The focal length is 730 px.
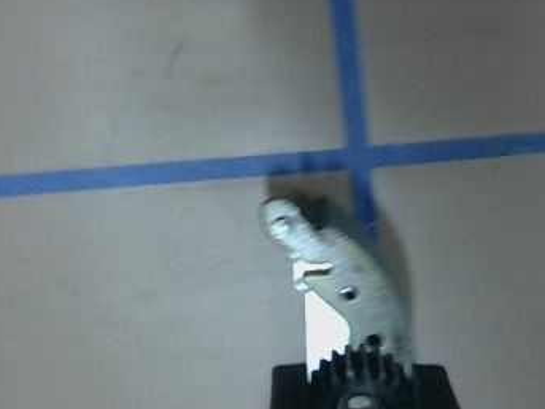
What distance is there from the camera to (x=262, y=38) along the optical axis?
28.5 cm

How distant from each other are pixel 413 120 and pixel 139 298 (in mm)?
146

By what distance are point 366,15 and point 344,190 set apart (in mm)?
75

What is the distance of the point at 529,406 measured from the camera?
0.355 metres

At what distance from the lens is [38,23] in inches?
11.26

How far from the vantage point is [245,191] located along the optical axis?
0.313 m

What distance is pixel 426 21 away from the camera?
0.279 metres

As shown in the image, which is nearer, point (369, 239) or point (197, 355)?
point (369, 239)

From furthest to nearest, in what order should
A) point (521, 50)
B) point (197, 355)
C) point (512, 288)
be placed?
point (197, 355)
point (512, 288)
point (521, 50)

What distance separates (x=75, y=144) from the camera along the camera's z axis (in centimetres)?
30.8

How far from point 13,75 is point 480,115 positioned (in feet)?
0.621

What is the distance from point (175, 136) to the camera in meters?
0.304

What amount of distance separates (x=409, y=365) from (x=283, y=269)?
0.067 m

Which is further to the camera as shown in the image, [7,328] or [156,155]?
[7,328]

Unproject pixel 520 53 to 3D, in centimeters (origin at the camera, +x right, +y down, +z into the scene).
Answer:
(9.8, -5.9, 28.3)

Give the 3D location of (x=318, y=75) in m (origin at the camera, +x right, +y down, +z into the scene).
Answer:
(0.018, -0.052, 0.291)

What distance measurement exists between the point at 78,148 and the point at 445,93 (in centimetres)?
15.3

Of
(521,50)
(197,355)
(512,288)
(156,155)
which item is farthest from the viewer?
(197,355)

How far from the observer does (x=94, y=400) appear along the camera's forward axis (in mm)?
362

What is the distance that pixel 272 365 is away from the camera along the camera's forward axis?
350 mm

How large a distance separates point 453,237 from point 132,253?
14.0 cm

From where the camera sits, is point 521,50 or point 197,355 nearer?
point 521,50

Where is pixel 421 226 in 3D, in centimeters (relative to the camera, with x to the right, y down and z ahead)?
(6.4, 1.0, 31.7)
